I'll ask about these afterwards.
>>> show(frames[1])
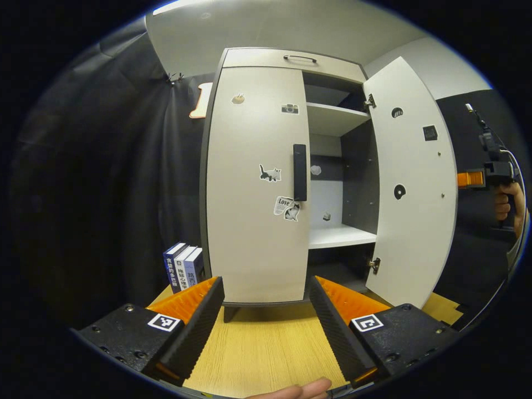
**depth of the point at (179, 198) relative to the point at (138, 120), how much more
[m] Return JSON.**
{"value_m": 0.257}

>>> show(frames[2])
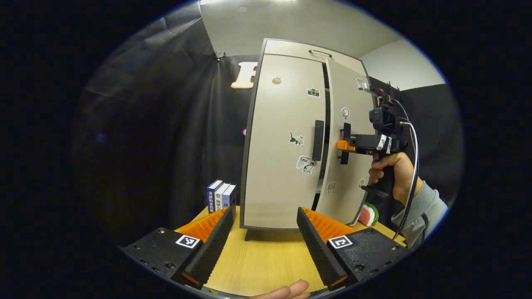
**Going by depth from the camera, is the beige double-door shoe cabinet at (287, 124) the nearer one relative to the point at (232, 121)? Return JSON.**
{"value": true}

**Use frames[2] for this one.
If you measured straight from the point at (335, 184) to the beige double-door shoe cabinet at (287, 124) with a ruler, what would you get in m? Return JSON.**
{"value_m": 0.271}

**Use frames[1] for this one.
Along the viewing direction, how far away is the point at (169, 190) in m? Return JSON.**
{"value_m": 0.788}

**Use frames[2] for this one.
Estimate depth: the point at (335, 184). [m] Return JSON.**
{"value_m": 0.376}

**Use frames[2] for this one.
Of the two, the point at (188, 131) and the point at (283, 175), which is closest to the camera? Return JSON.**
{"value": "point at (283, 175)"}

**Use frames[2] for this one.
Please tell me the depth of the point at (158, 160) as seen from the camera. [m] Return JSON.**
{"value_m": 0.430}

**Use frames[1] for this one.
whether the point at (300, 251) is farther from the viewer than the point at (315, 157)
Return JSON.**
{"value": false}

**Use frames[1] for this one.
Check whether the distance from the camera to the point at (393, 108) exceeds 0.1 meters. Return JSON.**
{"value": true}

